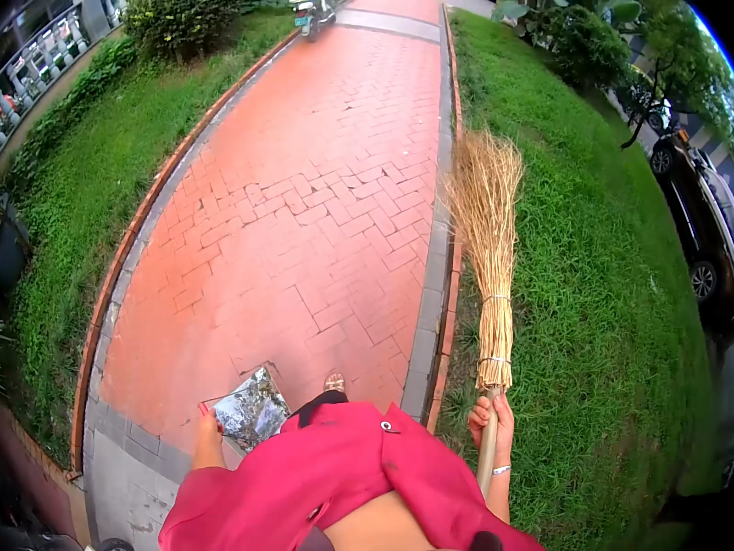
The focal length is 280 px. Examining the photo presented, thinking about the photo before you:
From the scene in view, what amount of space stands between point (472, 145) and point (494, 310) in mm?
636

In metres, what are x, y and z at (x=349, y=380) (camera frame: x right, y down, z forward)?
(-0.081, 0.494, 1.266)

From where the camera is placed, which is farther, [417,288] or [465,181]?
[417,288]

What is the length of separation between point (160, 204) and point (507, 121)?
2.760 metres

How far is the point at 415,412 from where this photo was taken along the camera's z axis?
1265 mm

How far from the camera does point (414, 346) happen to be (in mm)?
1381

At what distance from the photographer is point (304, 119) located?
1.862 meters

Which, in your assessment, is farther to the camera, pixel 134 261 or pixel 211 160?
pixel 211 160

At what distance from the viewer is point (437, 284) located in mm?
1527

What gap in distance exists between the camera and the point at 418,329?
1422 millimetres

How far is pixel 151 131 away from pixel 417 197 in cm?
218.4

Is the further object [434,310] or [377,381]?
[434,310]

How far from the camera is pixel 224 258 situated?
1.423 m

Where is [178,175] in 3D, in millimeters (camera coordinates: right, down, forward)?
(-1299, -702, 1561)

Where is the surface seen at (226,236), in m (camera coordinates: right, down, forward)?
(-0.801, -0.228, 1.465)

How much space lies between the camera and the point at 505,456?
36.6 centimetres

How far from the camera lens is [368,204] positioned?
1.659 meters

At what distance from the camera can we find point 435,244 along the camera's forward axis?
5.295 feet

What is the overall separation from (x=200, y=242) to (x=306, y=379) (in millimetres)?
982

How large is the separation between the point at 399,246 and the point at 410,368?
0.671 metres

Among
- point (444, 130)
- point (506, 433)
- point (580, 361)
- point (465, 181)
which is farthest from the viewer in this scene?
point (444, 130)

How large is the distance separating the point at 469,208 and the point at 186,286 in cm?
141.6

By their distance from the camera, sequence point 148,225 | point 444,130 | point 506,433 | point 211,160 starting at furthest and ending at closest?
point 444,130 → point 211,160 → point 148,225 → point 506,433
